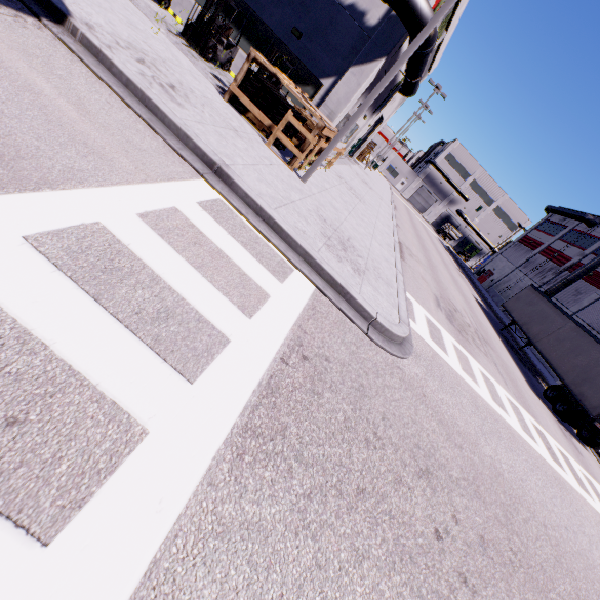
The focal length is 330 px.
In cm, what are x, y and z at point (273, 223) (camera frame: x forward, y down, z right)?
(647, -149, -52)

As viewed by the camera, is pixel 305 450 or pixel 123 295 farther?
pixel 305 450

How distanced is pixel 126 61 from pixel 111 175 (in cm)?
410

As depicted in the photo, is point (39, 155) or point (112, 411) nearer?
point (112, 411)

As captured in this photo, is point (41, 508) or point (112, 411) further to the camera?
point (112, 411)

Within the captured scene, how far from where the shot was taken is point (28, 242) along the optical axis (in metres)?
2.77

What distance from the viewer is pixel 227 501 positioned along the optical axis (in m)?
2.43

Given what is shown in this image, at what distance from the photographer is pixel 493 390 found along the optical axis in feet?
35.8

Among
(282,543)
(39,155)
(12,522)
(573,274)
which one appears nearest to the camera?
(12,522)

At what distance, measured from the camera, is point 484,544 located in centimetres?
441

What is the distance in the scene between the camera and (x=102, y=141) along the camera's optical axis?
460 cm

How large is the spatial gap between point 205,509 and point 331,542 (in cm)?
125

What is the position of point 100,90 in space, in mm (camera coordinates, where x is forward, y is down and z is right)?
(5586, -3466, -3326)

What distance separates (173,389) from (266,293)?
234cm

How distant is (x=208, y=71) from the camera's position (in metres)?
12.7

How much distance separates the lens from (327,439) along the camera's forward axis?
3659 mm

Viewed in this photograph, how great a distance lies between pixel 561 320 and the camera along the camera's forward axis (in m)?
21.7

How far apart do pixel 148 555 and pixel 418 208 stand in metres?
84.9

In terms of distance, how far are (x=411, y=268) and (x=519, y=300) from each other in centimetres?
1715

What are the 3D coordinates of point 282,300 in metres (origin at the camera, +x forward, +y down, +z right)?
(5.09, 0.01, -0.27)

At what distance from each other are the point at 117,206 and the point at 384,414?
4.53 meters

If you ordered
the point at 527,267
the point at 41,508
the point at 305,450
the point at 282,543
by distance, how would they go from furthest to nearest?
the point at 527,267, the point at 305,450, the point at 282,543, the point at 41,508

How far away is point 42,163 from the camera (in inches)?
138
